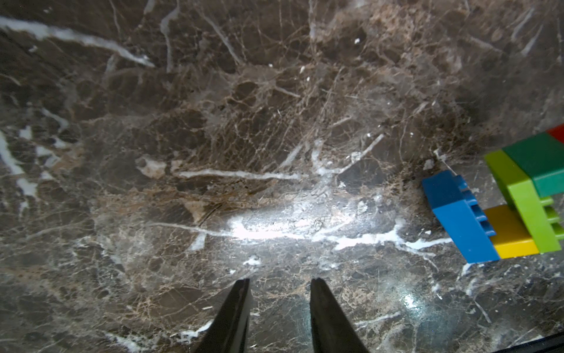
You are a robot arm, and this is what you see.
Not the pixel distance, the real one: how far is the point at (287, 303) from the point at (336, 222)? (Unit: cm) Roughly is fine.
About 8 centimeters.
is the point at (182, 48) closer than 7 centimeters to the camera
Write 1 for yes and 0 for no.
0
In terms of depth, which comes first from the camera: the point at (287, 303) or the point at (331, 83)?
The point at (331, 83).
Measure the straight-line distance from the point at (331, 83) to the point at (369, 151). (Unit: cm) Roughly is fine.
About 5 centimeters.
How far away does the point at (336, 222) sit from the point where this was shot? (Unit: cm) Roughly is fine.
About 15 centimeters.
depth check: the point at (369, 151) beyond the point at (132, 151)? Write 1 for yes and 0 for no.
1
How far is the point at (418, 127) from where the picture was taken? (Unit: cm) Roughly is fine.
About 15 centimeters.
The point at (132, 151) is how far from the point at (418, 127)? (Unit: cm) Roughly is fine.
About 20 centimeters.
